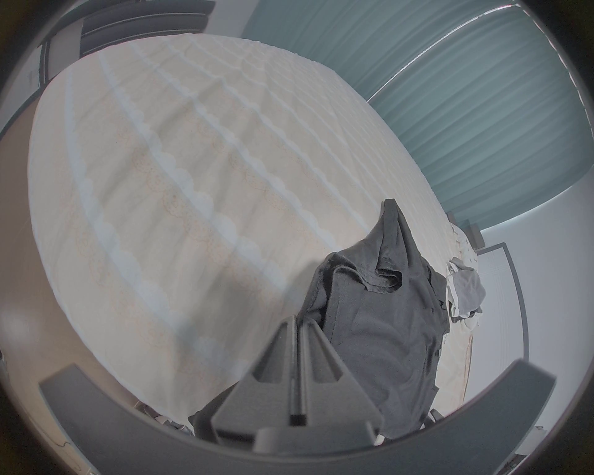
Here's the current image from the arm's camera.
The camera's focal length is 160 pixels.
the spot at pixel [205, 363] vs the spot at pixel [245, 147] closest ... spot at pixel [205, 363]
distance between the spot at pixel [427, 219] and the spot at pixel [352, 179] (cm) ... 47.7
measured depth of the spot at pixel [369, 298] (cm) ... 17.9
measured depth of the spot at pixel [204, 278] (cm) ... 10.4
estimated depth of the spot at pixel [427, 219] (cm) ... 50.9
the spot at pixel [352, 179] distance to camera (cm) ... 26.0
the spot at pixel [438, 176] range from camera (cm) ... 112.3
